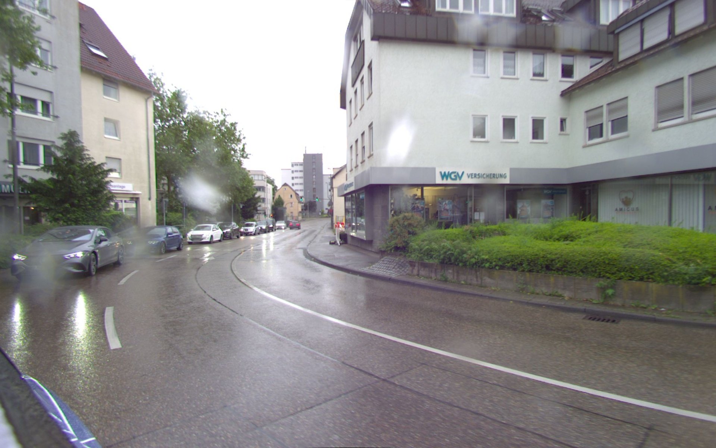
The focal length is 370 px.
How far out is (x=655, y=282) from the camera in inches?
254

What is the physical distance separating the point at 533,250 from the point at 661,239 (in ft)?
7.22

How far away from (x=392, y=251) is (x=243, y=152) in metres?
37.9

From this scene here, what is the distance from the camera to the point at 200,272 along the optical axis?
12.1m

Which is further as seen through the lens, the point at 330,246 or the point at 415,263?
the point at 330,246

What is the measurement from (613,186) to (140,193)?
1164 inches

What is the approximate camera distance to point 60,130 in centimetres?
2082

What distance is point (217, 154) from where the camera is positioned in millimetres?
40186

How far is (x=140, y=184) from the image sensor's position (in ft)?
92.9

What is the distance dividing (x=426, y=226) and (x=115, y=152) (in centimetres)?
2477

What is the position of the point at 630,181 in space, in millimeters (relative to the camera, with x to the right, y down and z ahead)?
(10684, -1556, 14318)

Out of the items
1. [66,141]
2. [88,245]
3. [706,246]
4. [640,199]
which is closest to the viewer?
[706,246]

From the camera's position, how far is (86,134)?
80.7 feet

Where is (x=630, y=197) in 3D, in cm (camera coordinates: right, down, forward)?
(1068, -95, 1432)

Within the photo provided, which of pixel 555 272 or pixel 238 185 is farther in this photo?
pixel 238 185

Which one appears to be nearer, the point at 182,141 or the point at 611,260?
the point at 611,260

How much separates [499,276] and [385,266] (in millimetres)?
3863

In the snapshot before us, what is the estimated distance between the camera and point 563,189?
1715 centimetres

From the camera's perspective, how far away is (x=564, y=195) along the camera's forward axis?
17391mm

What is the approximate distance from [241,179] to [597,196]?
37389 millimetres

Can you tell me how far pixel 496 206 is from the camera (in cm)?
1670

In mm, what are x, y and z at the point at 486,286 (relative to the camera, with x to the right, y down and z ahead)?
(3121, 1445, 8640)

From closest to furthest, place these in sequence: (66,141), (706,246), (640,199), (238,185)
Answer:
(706,246) → (640,199) → (66,141) → (238,185)
